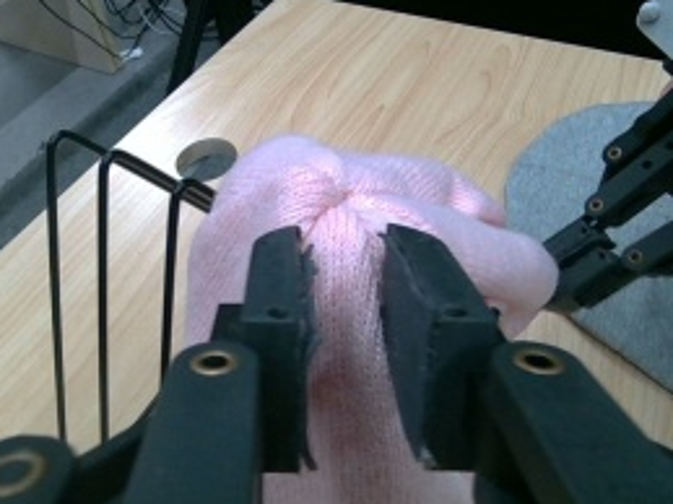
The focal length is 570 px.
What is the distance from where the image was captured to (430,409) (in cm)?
8.1

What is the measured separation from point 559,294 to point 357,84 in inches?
11.59

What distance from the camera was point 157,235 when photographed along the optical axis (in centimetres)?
39.0

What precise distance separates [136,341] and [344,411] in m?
0.27

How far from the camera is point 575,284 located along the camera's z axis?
24.0cm

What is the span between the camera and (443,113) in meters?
0.45

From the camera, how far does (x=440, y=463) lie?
84mm

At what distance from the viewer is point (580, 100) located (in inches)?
17.67

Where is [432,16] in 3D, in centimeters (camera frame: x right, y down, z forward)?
(23.4, -58.2, 140.6)

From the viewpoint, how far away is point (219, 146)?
0.45 m

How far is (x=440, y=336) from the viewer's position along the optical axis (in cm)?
7.8

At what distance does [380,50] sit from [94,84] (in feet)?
4.16

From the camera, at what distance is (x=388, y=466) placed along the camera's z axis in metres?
0.10

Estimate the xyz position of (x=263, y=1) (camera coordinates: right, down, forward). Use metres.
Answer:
(-0.187, -0.638, 1.408)

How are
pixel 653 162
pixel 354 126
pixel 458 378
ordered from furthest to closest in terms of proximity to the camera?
1. pixel 354 126
2. pixel 653 162
3. pixel 458 378

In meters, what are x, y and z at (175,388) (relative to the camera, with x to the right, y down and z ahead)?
(-0.019, 0.016, 0.064)

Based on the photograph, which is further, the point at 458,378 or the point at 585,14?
the point at 585,14

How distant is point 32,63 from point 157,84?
448 millimetres

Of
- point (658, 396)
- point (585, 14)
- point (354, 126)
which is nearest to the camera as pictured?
point (658, 396)

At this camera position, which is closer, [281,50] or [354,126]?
[354,126]

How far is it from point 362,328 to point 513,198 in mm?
310

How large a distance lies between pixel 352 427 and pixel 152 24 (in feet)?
6.02

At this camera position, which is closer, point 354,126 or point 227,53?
point 354,126
